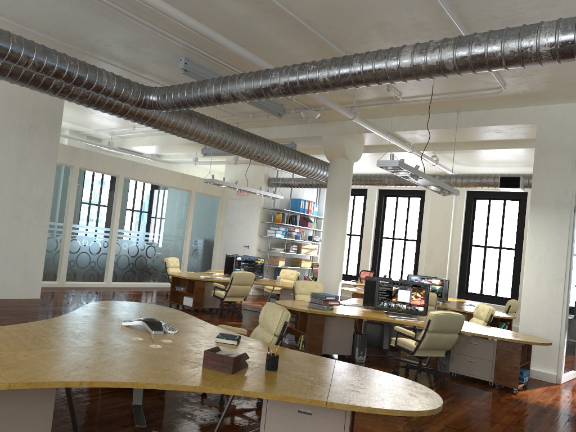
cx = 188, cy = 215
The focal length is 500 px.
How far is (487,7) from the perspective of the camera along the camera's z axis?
5.35m

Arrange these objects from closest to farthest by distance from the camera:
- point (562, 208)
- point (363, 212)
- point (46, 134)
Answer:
point (562, 208)
point (46, 134)
point (363, 212)

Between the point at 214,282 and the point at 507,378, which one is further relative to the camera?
the point at 214,282

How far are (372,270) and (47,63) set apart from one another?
14.2m

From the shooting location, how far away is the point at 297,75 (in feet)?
18.1

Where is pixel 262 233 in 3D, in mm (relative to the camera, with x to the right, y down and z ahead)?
(2362, 547, 15910)

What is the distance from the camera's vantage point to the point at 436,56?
4.54 m

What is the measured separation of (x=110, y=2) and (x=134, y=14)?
1.44ft

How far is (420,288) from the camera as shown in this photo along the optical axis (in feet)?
26.2

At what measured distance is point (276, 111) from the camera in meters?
9.80

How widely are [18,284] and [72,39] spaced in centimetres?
488

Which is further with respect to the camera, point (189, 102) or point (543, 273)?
point (543, 273)

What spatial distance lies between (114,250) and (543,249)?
31.2ft

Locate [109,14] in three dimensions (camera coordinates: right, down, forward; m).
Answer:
(-1.04, -2.68, 6.63)

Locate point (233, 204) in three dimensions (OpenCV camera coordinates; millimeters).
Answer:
(1488, -383, 16570)

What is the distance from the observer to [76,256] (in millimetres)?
12744

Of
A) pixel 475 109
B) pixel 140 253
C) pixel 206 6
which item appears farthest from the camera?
pixel 140 253

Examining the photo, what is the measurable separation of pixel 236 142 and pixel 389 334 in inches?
178

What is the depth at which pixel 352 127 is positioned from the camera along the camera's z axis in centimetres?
1049

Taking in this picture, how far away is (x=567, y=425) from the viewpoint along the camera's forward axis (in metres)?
5.60

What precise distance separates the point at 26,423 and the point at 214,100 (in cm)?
455

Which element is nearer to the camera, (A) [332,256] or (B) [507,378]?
(B) [507,378]

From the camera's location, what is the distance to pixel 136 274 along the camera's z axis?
562 inches
